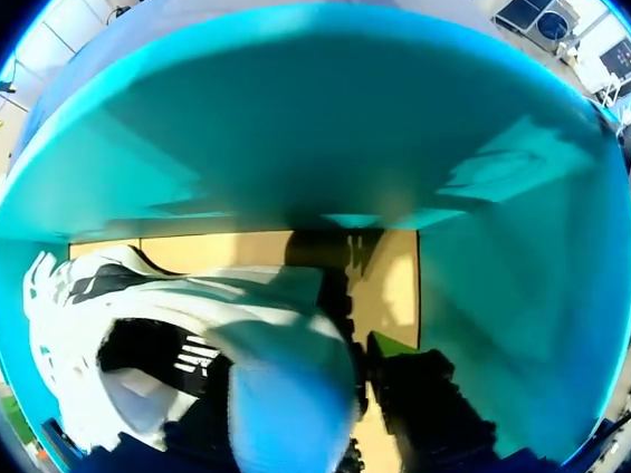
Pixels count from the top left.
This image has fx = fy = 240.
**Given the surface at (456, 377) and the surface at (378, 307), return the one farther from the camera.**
surface at (378, 307)

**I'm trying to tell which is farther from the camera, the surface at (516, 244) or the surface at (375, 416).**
surface at (375, 416)

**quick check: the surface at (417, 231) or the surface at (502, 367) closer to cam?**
surface at (502, 367)

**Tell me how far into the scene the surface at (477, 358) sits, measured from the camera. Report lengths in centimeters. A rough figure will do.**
7

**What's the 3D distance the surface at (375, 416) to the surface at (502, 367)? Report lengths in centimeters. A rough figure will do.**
12

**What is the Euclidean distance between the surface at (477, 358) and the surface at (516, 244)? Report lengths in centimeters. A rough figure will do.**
5

